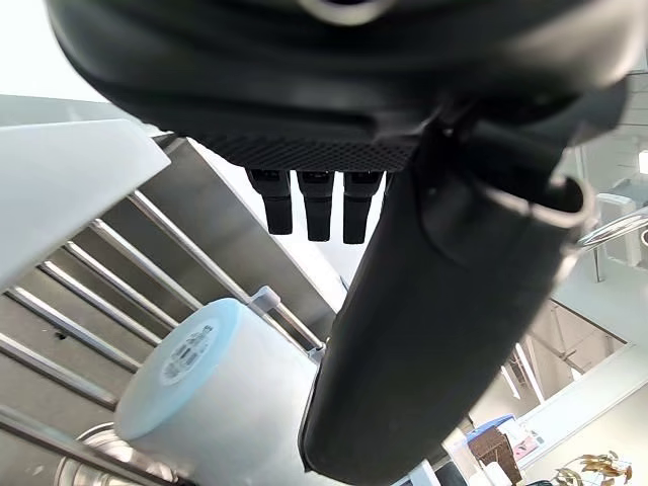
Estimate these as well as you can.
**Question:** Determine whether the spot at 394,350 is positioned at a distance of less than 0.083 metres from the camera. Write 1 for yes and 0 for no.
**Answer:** 1

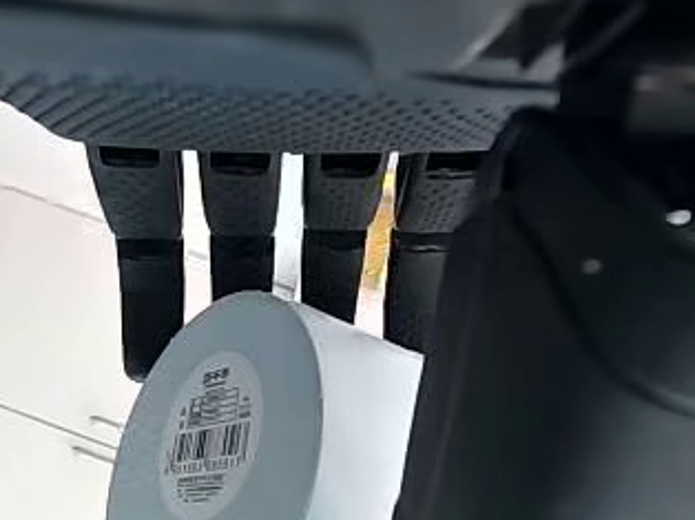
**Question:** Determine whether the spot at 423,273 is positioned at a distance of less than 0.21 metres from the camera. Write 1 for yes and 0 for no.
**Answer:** 1

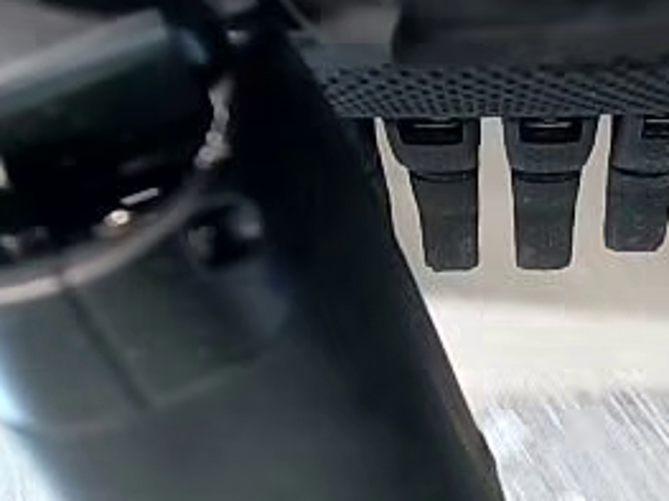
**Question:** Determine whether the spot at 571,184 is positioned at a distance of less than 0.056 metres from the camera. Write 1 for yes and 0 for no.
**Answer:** 0

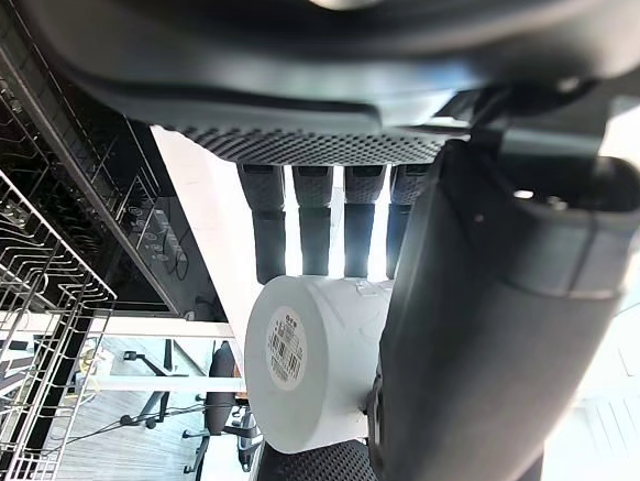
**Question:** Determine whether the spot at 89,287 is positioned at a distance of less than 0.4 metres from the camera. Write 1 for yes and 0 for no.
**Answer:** 0

